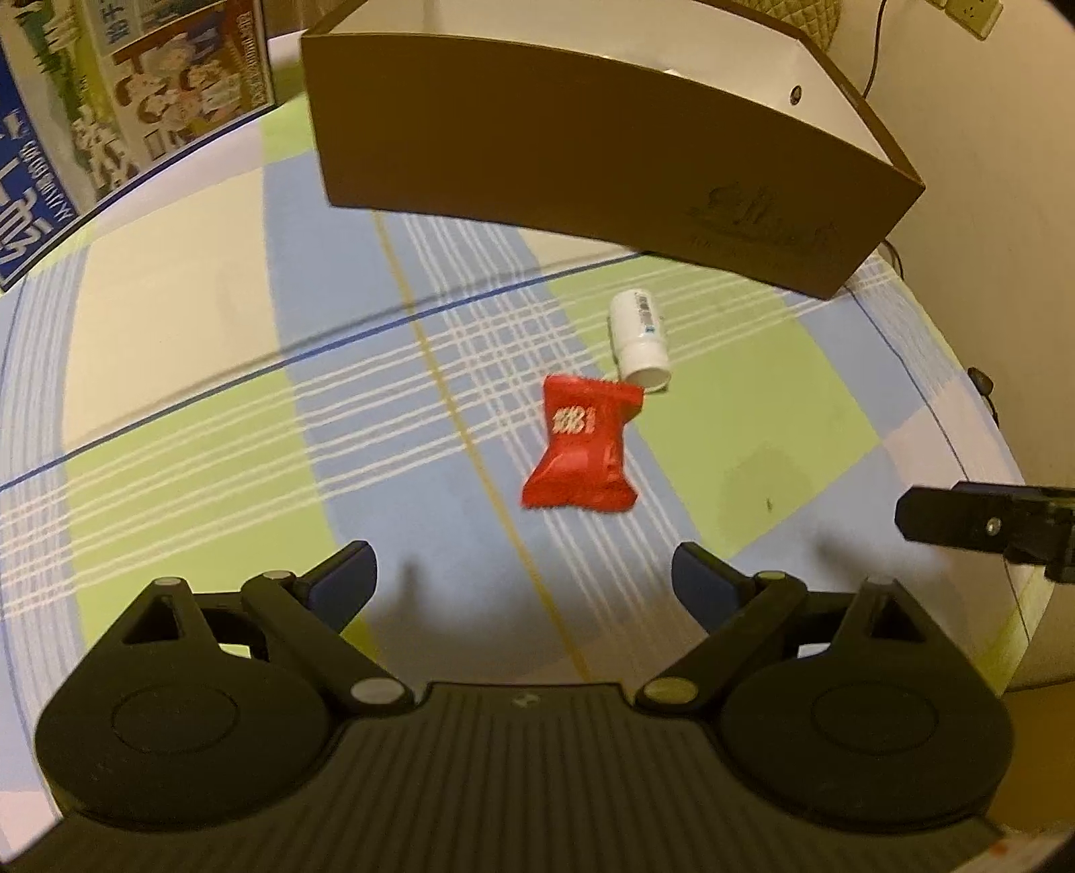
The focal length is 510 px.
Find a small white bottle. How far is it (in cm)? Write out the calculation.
Pixel: (640, 330)
Opposite edges: (610, 347), (665, 337)
Apparent size = sqrt((665 - 610)^2 + (347 - 337)^2) = 56 px
Physical size ≈ 2.7 cm
Depth = focal length * physical size / apparent size = 510 * 2.7 / 56 = 24.6 cm
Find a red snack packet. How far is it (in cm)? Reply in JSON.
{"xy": [583, 447], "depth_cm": 21.5}
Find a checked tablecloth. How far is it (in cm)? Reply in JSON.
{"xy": [202, 377], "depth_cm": 21.9}
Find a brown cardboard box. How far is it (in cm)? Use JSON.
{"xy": [605, 155], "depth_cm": 22.4}
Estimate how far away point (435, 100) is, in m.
0.199
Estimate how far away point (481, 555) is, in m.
0.207
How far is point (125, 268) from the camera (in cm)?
23.6
